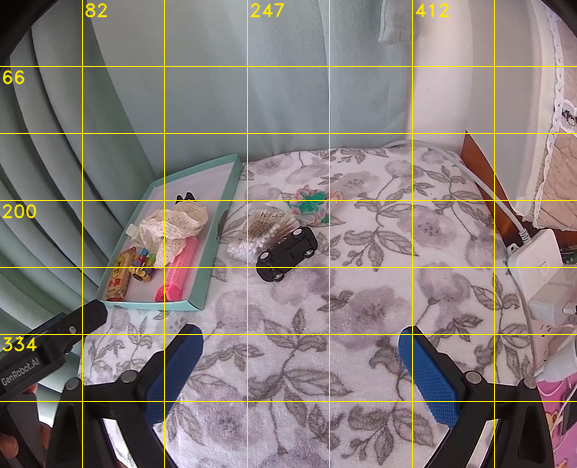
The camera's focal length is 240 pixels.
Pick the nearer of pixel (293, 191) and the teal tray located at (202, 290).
the teal tray located at (202, 290)

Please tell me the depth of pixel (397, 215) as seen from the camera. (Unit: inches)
approximately 10.7 inches

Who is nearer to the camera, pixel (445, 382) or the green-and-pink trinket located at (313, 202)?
pixel (445, 382)

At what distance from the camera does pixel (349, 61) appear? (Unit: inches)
approximately 10.0 inches

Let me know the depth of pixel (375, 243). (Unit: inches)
approximately 10.1 inches

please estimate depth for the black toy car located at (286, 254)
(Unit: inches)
approximately 10.0 inches

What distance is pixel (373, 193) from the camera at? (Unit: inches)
approximately 12.1 inches

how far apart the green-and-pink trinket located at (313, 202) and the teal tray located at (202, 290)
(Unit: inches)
approximately 7.0 inches

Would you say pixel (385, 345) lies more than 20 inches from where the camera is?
no

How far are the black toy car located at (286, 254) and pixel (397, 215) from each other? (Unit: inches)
approximately 5.8 inches

